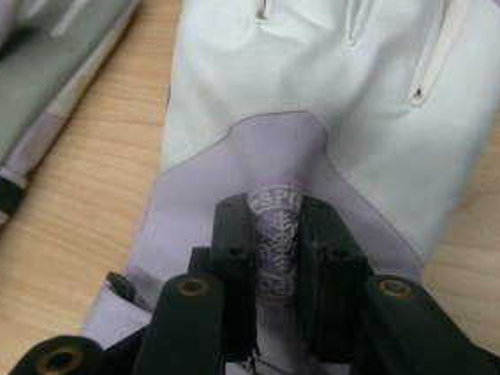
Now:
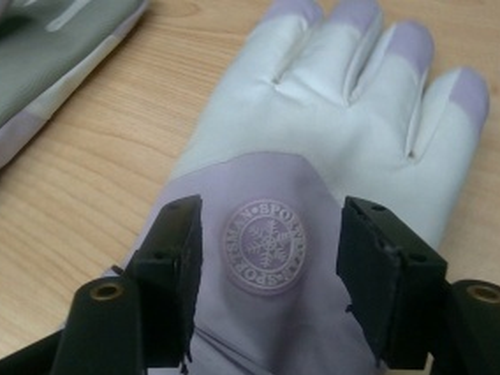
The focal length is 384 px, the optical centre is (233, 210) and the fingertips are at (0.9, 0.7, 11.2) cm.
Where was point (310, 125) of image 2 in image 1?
[310, 71]
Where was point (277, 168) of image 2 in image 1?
[278, 133]
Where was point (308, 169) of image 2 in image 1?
[315, 127]
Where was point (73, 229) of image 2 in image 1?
[109, 210]
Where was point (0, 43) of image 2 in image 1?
[12, 54]
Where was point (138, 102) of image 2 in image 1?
[146, 89]
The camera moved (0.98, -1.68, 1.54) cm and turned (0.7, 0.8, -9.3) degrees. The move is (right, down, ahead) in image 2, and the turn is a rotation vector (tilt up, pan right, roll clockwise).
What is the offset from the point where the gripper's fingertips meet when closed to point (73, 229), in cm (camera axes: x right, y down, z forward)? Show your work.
In image 1: (109, 210)
Lens distortion: small
Corrected for the turn = (109, 210) rotated by (-0.7, -0.8, 9.3) degrees = (104, 194)
Disparity in y = 194 − 229 = -35 px
Pixels from centre = 194 − 210 = -16 px
Depth = (focal length × move down − pixels from centre × move ahead) ÷ disparity = (384 × (-1.68) − (-16) × 1.54) ÷ (-35) = (-645.12 − (-24.64)) ÷ (-35) = -620.48 ÷ (-35) = 17.7 cm
Right of the camera = (x − centre x) × depth ÷ focal length = (73 − 233) × 17.7 ÷ 384 = -7.4 cm
Down from the camera = (y − centre y) × depth ÷ focal length = (229 − 210) × 17.7 ÷ 384 = 0.9 cm
From the fingertips = (right, down, depth) − fingertips = (-7.4, 0.9, 17.7) − (0.9, 0.7, 11.2) = (-8.3, 0.2, 6.5) cm
If I closed now, would that point be between the fingertips? no
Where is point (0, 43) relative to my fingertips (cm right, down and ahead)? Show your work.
In image 1: (12, 54)
Lens distortion: small
Corrected for the turn = (12, 54) rotated by (-0.7, -0.8, 9.3) degrees = (34, 24)
Disparity in x = 34 − 0 = 34 px
Pixels from centre = 34 − 233 = -199 px
Depth = (focal length × move right − pixels from centre × move ahead) ÷ disparity = (384 × 0.98 − (-199) × 1.54) ÷ 34 = (376.32 − (-306.46)) ÷ 34 = 682.78 ÷ 34 = 20.1 cm
Right of the camera ≈ -12.3 cm
Down from the camera ≈ -8.9 cm
From the fingertips = (right, down, depth) − fingertips = (-12.3, -8.9, 20.1) − (0.9, 0.7, 11.2) = (-13.2, -9.6, 8.9) cm
If I closed now, would that point be between the fingertips? no
